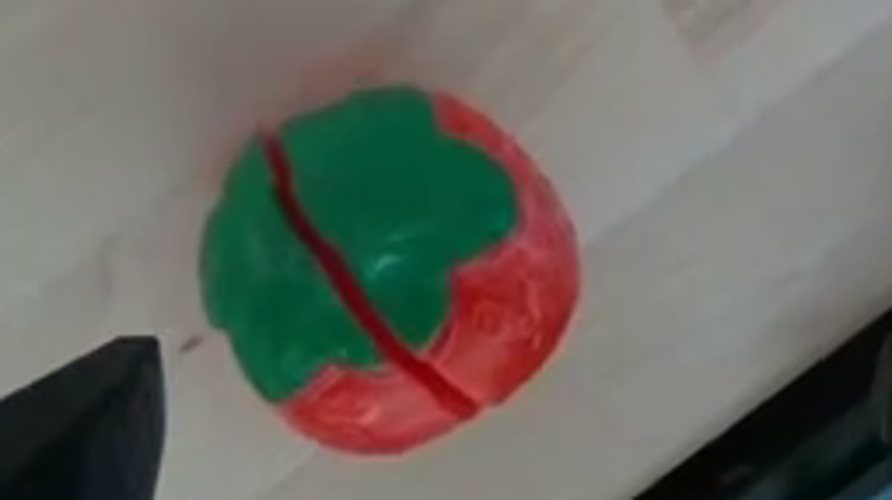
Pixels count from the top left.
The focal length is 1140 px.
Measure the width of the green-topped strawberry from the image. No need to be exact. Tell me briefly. Roughly 39 mm.
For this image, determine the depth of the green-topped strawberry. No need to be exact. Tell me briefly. I'd estimate 117 mm.
